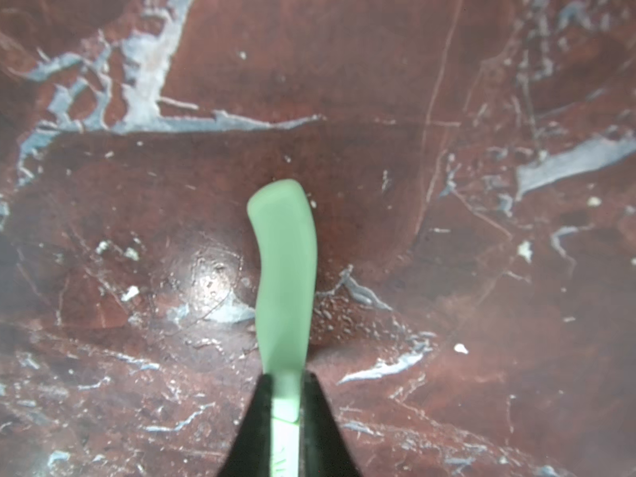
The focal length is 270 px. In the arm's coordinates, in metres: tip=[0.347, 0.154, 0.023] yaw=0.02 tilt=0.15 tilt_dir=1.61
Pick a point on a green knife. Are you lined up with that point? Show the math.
Green knife: pixel (284, 268)
Going straight down, the gripper lands at: (288, 377)
Offset right in the picture: about -0.002 m
Offset up in the picture: about 0.040 m
Picture right, in the arm's axes = (cos(yaw), sin(yaw)) = (cos(0.02), sin(0.02)) = (1.000, 0.020)
Picture up, in the arm's axes = (-sin(yaw), cos(yaw)) = (-0.020, 1.000)
Move = offset right * picture right + offset up * picture up = -0.002 * (1.000, 0.020) + 0.040 * (-0.020, 1.000) = (-0.003, 0.040) m
Target = tip + move = (0.347, 0.154) + (-0.003, 0.040) = (0.344, 0.194) m
Length of the move = sqrt((-0.003)^2 + 0.040^2) = 0.040 m
Lined up (within 0.02 m)? 0.040 >= 0.02, so no
